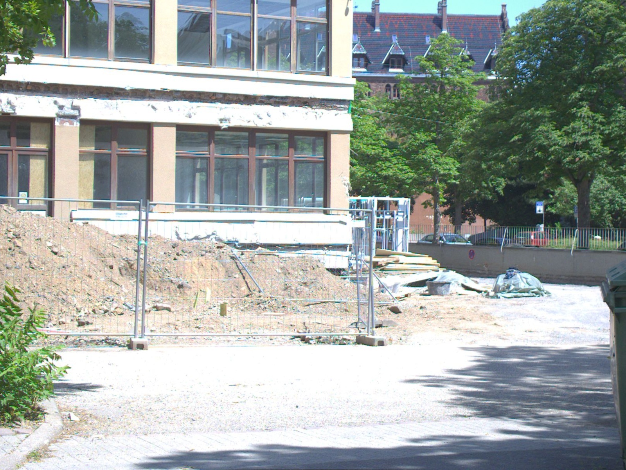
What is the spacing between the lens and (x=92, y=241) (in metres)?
26.8

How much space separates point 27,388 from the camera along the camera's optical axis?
1018 centimetres

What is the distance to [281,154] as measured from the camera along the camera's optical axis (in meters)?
40.6

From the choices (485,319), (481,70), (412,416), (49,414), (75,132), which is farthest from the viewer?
(481,70)

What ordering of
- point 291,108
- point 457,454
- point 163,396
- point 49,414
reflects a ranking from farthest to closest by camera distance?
1. point 291,108
2. point 163,396
3. point 49,414
4. point 457,454

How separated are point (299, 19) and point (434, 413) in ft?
100

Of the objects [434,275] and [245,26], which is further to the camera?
[245,26]

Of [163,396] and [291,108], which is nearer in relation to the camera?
[163,396]

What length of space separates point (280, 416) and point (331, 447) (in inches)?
69.1

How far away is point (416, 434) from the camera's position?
10143 millimetres

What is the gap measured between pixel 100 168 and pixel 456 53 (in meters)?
25.3

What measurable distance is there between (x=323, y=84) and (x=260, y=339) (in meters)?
22.5

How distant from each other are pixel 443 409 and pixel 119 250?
16321mm

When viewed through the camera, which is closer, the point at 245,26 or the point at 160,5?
the point at 160,5

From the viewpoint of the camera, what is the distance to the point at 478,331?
22.0m

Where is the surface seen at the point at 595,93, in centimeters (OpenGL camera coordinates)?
(1047, 523, -4968)

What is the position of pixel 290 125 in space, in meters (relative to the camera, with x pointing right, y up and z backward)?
(-0.67, 3.29, -40.49)

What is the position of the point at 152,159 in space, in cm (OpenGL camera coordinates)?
(-485, 225, -4055)

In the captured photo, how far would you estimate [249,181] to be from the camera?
159 ft

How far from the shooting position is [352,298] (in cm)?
2869

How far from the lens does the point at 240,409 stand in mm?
11567

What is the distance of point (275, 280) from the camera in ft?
93.8

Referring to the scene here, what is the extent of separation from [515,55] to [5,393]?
42.4 m
